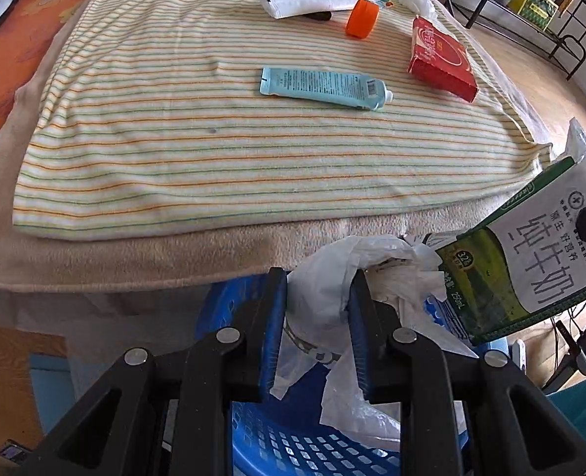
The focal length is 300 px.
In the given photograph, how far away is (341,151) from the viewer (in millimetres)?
203

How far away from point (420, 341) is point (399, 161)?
169 mm

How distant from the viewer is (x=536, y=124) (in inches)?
12.67

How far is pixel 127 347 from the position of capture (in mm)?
381

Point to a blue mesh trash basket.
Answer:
(313, 456)

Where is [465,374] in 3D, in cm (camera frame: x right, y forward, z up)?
(4.3, 6.3, -3.6)

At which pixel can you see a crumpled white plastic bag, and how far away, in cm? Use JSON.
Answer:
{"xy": [337, 284], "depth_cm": 11.0}

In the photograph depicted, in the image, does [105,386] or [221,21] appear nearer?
[105,386]

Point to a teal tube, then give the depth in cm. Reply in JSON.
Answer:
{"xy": [322, 86], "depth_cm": 21.1}

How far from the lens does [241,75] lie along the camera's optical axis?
21.2 cm

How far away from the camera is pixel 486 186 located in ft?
0.722

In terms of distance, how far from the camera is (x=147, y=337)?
39.4cm

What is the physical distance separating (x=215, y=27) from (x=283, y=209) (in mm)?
205

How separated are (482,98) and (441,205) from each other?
0.653 feet

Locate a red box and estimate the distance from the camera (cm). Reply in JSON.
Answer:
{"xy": [442, 57], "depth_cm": 24.8}

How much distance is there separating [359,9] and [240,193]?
233 mm

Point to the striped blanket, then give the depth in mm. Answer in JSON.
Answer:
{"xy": [214, 111], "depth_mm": 194}

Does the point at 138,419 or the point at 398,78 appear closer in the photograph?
the point at 138,419

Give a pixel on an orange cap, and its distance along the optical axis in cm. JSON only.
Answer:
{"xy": [363, 18], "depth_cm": 24.4}

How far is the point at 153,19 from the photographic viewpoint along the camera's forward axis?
0.734ft

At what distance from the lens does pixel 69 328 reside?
1.203 feet

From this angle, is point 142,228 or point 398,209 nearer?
point 142,228

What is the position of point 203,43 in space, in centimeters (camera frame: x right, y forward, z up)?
(-8.4, 22.2, 16.9)
